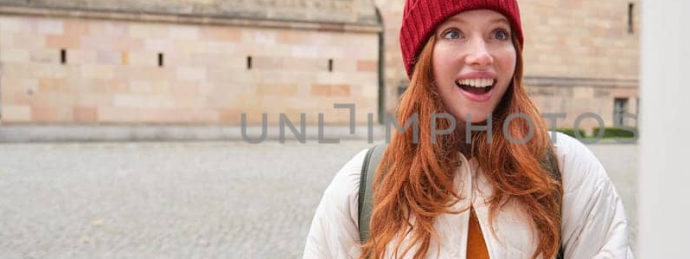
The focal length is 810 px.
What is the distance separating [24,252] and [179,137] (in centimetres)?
1378

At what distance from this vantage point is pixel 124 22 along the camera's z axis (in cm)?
2092

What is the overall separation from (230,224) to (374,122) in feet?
46.7

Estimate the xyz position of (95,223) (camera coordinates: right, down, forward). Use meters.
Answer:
(-2.54, 0.97, 8.64)

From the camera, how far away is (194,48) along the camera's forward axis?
21.4m

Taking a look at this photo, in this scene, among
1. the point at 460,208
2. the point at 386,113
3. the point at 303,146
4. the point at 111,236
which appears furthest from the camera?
the point at 386,113

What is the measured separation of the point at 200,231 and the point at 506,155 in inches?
268

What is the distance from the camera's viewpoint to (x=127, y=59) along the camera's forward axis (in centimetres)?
2096

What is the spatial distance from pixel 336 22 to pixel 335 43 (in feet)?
1.86

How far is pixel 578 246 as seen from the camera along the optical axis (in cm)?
154

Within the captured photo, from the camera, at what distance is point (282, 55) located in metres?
21.8

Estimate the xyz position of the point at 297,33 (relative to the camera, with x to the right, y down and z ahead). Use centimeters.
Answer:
(-125, -258, 2188)

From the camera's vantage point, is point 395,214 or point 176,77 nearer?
point 395,214

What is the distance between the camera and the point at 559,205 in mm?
1569

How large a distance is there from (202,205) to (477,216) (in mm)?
8455

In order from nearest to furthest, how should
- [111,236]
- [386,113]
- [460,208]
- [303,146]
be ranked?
[460,208] → [111,236] → [303,146] → [386,113]

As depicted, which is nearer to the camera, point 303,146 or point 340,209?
point 340,209

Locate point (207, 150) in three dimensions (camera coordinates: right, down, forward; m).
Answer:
(-2.97, 0.45, 18.07)

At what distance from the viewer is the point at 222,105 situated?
21465mm

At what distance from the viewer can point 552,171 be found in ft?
5.26

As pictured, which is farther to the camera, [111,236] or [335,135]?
[335,135]

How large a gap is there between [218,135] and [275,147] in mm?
3035

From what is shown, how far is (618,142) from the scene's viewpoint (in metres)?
20.2
